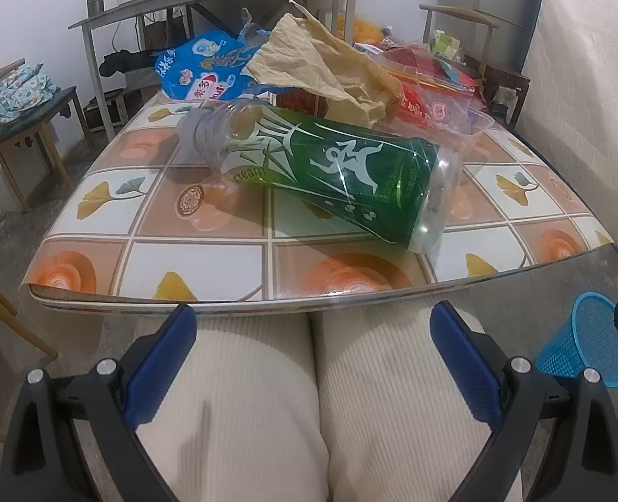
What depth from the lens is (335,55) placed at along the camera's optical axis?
22.2 centimetres

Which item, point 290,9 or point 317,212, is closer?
point 317,212

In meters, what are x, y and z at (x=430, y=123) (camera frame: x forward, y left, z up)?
(0.240, -0.114, 0.117)

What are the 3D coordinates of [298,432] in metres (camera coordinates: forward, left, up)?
(0.176, 0.008, -0.127)

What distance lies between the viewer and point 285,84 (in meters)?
0.191

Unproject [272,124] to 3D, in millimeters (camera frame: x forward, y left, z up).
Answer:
(195, 26, 90)

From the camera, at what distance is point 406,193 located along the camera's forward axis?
0.157m

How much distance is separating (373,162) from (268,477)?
0.672 feet

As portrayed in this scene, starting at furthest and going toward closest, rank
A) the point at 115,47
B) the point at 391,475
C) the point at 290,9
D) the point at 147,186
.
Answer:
1. the point at 290,9
2. the point at 115,47
3. the point at 147,186
4. the point at 391,475

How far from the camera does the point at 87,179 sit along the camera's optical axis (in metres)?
0.242

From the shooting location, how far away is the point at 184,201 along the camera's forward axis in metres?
0.223

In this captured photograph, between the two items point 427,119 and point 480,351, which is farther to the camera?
point 427,119

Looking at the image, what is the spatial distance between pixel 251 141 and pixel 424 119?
0.161 metres

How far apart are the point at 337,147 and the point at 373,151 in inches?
0.94

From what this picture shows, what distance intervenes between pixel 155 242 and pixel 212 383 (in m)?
0.105

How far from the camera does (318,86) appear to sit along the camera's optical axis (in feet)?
0.665

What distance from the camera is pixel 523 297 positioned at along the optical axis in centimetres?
71.7

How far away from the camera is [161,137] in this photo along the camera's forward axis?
308 mm

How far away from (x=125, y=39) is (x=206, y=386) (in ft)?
6.443

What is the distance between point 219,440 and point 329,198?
0.170 m

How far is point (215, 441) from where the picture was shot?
0.147 m

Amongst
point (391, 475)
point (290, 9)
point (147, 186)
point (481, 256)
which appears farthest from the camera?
point (290, 9)

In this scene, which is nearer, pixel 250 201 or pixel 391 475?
pixel 391 475
